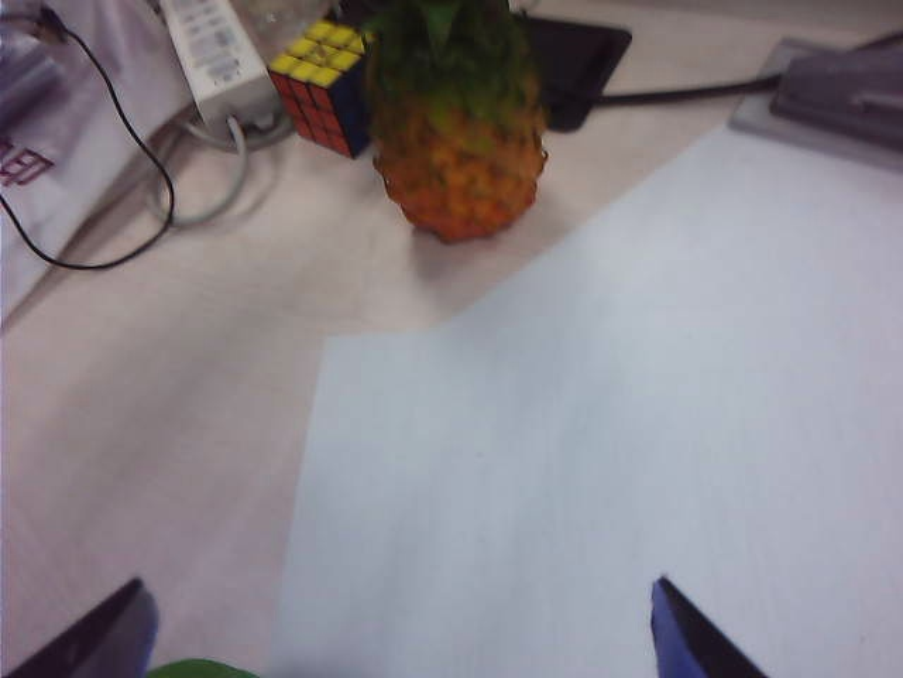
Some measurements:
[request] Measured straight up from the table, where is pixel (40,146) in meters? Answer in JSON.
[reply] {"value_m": 0.032}
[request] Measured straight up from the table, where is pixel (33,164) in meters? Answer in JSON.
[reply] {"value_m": 0.032}
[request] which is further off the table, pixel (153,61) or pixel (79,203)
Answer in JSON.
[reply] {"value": "pixel (153,61)"}
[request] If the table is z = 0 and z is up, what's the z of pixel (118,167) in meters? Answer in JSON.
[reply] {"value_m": 0.028}
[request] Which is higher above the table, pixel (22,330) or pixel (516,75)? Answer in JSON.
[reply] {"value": "pixel (516,75)"}
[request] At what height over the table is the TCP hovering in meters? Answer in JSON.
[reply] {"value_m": 0.203}
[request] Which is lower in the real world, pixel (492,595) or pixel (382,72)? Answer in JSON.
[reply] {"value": "pixel (492,595)"}
